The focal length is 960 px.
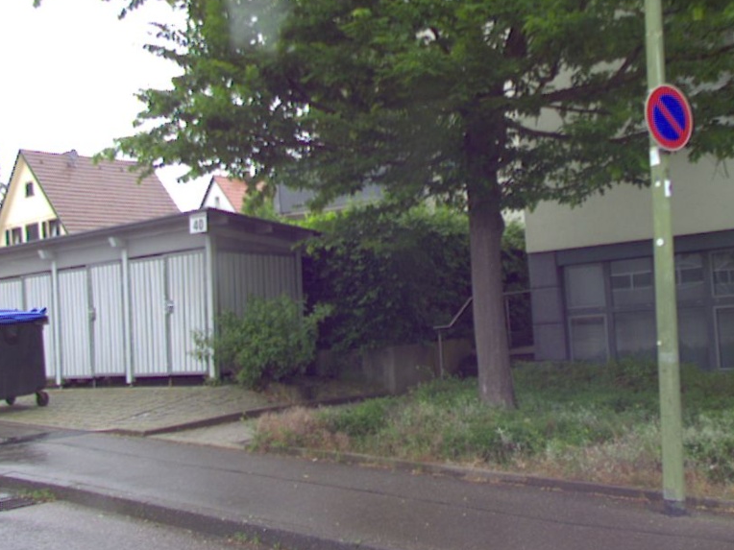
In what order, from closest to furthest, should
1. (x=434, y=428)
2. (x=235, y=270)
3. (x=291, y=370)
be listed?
(x=434, y=428)
(x=291, y=370)
(x=235, y=270)

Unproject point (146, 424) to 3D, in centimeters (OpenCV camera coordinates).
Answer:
(-247, 162, 1059)

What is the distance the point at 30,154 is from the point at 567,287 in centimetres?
4767

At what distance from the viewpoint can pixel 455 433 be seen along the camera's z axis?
8.29 m

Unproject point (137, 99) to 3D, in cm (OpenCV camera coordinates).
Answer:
(-231, -172, 965)

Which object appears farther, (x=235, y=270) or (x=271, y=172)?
(x=235, y=270)

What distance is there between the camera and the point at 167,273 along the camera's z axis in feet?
43.0

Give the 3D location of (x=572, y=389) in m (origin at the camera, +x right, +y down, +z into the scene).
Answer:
(2.28, 1.24, 10.73)

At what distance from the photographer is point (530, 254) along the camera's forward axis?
13.5 metres

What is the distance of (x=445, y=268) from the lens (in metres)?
14.6

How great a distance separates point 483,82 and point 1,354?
25.3 feet

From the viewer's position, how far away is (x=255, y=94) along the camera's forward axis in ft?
27.7

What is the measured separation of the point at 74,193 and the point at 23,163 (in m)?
3.35

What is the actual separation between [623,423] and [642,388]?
2427 mm

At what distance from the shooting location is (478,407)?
8.86 meters

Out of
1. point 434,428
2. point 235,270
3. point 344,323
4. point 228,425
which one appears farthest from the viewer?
point 344,323

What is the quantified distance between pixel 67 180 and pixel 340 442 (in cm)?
5048

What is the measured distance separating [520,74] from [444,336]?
734cm

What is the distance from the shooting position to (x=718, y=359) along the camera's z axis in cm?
1216

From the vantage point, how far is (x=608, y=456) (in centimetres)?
714

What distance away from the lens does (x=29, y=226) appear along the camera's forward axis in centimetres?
5464

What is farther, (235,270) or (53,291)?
(53,291)

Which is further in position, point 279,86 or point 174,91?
point 174,91
